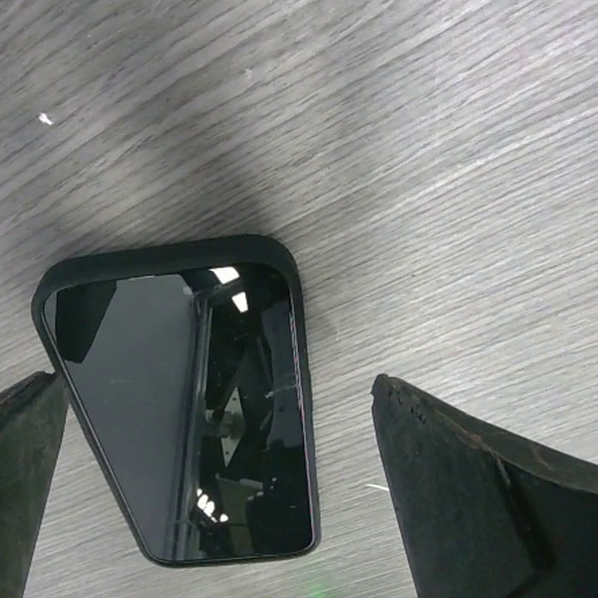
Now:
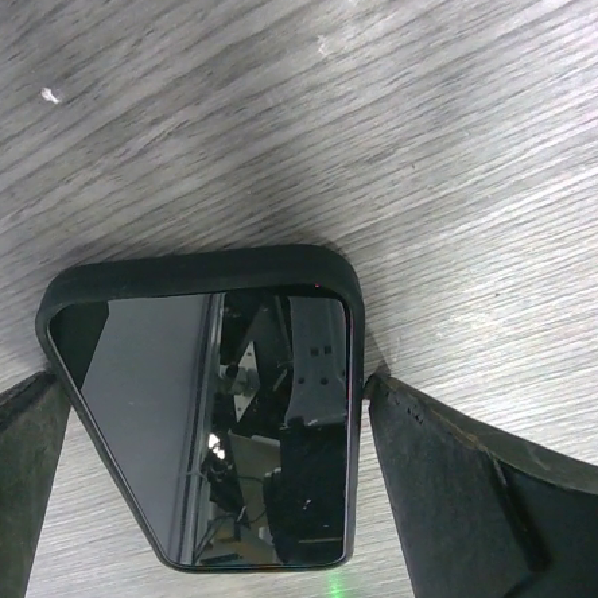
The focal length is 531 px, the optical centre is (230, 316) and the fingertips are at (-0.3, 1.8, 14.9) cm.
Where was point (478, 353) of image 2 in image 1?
[406, 331]
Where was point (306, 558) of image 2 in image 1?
[279, 547]
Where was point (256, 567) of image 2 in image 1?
[234, 559]
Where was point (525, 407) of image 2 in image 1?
[456, 382]
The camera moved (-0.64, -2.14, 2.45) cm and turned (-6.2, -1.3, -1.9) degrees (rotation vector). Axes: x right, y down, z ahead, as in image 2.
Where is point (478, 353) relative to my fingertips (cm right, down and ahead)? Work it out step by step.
In image 1: (406, 331)
Lens distortion: small
With the camera's turn undone = (406, 331) rotated by (6.2, 1.3, 1.9) degrees = (420, 279)
Disparity in y = 279 - 353 = -74 px
Pixels from centre = 279 - 316 = -37 px
Depth = (focal length * move down - pixels from centre * move ahead) / disparity = (531 * (-2.14) - (-37) * 2.45) / (-74) = (-1136.34 - (-90.65)) / (-74) = -1045.69 / (-74) = 14.1 cm
Right of the camera = (x - centre x) * depth / focal length = (478 - 230) * 14.1 / 531 = 6.6 cm
Down from the camera = (y - centre y) * depth / focal length = (353 - 316) * 14.1 / 531 = 1.0 cm
Offset = (right, down, depth) - fingertips = (6.6, 1.0, 14.1) - (-0.3, 1.8, 14.9) = (6.9, -0.8, -0.8) cm
Between the fingers? no
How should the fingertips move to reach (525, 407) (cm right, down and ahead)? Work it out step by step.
In image 1: (456, 382)
Lens distortion: small
With the camera's turn undone = (456, 382) rotated by (6.2, 1.3, 1.9) degrees = (467, 332)
Disparity in y = 332 - 407 = -75 px
Pixels from centre = 332 - 316 = 16 px
Depth = (focal length * move down - pixels from centre * move ahead) / disparity = (531 * (-2.14) - 16 * 2.45) / (-75) = (-1136.34 - 39.2) / (-75) = -1175.54 / (-75) = 15.7 cm
Right of the camera: about 8.9 cm
Down from the camera: about 2.7 cm
Offset = (right, down, depth) - fingertips = (8.9, 2.7, 15.7) - (-0.3, 1.8, 14.9) = (9.2, 0.9, 0.8) cm
Between the fingers? no
